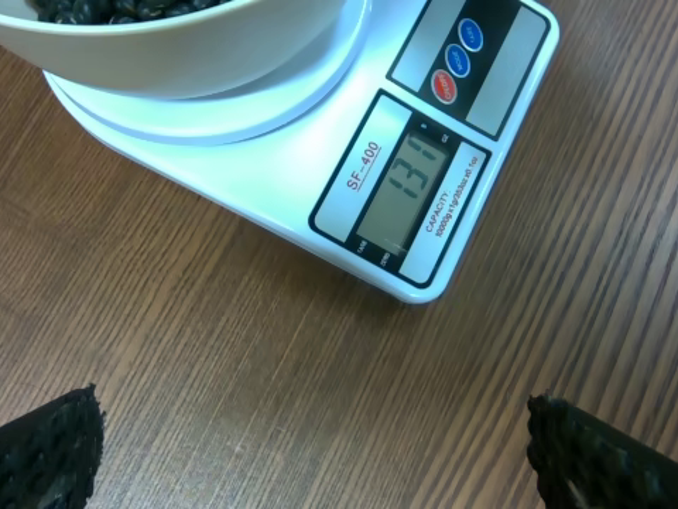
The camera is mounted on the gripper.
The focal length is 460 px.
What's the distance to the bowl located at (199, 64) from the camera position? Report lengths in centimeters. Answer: The depth is 12.4 centimetres.
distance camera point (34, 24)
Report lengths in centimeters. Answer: Estimated at 10.0 centimetres.
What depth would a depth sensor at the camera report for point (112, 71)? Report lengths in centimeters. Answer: Estimated at 11.9 centimetres.
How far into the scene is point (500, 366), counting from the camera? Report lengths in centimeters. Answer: Somewhere near 19.8 centimetres.
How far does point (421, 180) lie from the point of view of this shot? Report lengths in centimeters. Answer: About 19.1 centimetres from the camera.
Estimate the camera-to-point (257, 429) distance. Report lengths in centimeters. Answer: 18.7 centimetres, roughly.
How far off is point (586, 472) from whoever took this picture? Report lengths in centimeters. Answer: The camera is 8.0 centimetres from point (586, 472).
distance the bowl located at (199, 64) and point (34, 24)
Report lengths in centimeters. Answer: Around 3.9 centimetres, point to point.
